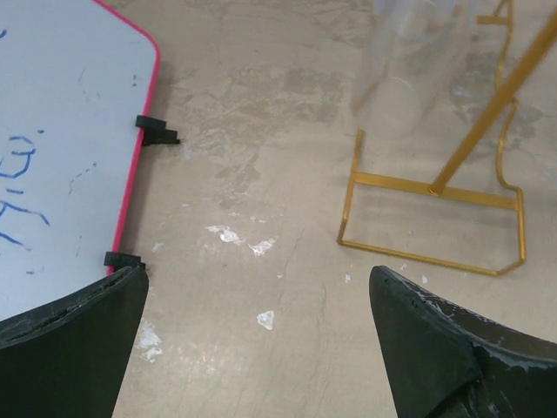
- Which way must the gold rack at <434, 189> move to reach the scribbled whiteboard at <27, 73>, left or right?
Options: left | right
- left
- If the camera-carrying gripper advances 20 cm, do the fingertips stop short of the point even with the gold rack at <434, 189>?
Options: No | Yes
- No
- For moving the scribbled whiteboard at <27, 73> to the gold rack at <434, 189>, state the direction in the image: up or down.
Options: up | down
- down
